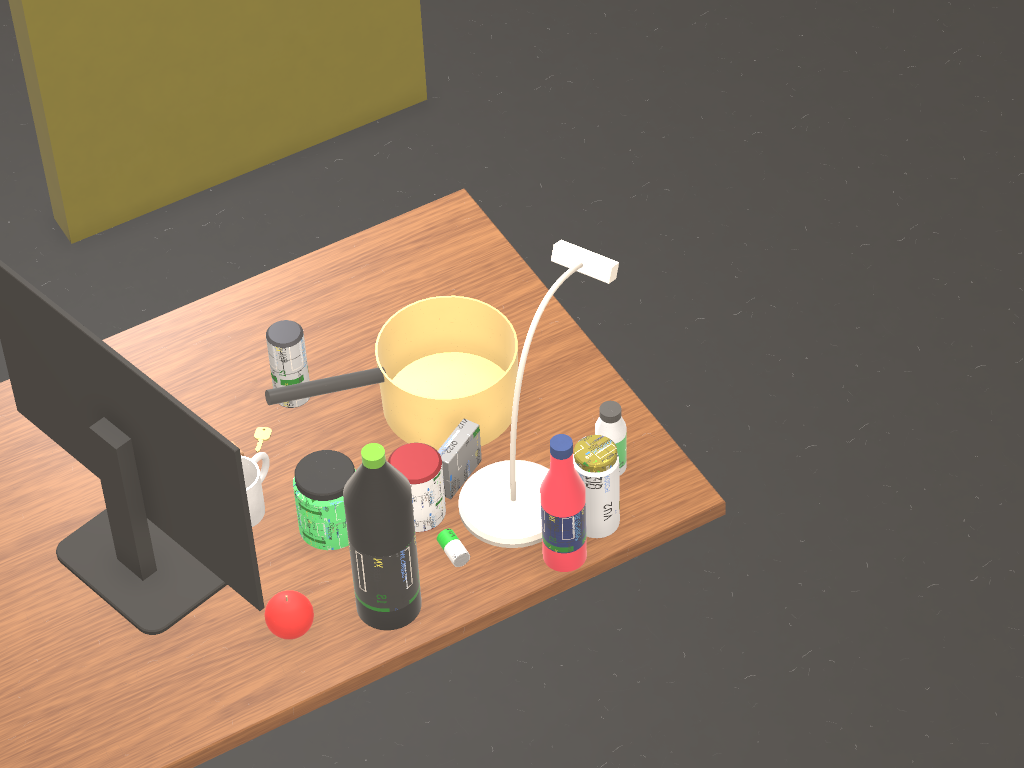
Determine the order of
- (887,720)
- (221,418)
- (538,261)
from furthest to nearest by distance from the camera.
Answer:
(538,261) → (887,720) → (221,418)

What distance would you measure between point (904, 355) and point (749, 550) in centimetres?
56.3

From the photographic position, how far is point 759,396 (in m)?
5.38

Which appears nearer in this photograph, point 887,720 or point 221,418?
point 221,418

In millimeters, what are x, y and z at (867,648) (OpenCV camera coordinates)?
(613, 456, 4971)

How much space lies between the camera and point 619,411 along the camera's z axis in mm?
3933

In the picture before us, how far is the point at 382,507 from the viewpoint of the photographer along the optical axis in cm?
366.6

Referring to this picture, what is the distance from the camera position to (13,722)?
3.76 meters

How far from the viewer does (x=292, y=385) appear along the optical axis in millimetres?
3960

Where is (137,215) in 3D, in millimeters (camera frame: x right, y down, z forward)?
(-747, -336, 5750)

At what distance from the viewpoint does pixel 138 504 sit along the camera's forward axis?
380.0 cm

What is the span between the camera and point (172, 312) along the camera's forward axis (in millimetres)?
4256

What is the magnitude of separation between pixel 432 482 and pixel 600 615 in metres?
1.21

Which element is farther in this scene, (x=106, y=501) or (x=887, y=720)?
(x=887, y=720)

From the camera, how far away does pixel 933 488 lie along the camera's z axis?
5.21 m

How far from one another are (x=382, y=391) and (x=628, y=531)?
0.41 m

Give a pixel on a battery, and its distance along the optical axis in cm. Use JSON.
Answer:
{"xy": [453, 547], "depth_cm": 390.2}

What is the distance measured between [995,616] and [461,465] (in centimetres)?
140.4
